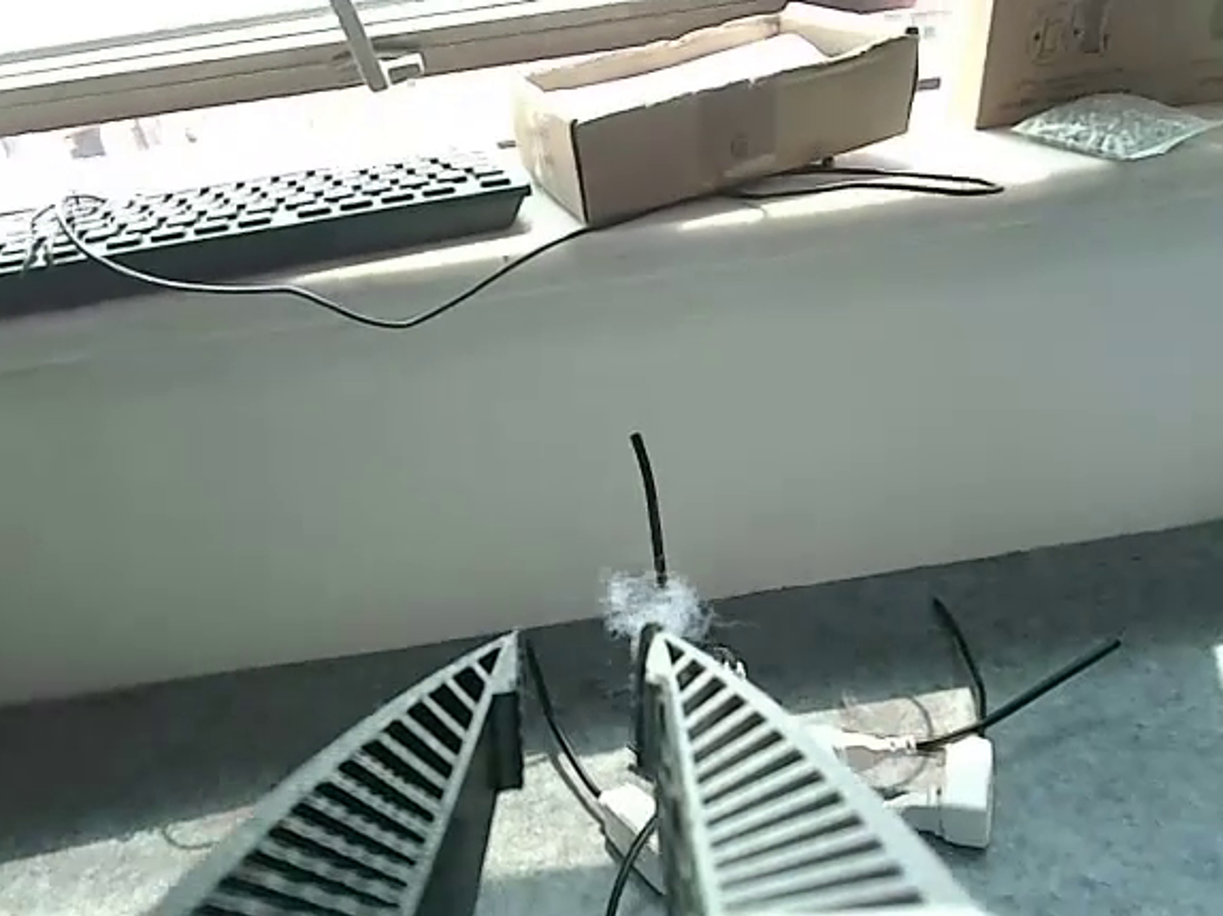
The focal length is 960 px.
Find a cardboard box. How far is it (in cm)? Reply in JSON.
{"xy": [627, 133], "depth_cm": 46.8}
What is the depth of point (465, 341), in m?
0.501
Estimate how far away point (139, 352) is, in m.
0.488
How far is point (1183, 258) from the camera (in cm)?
51.3
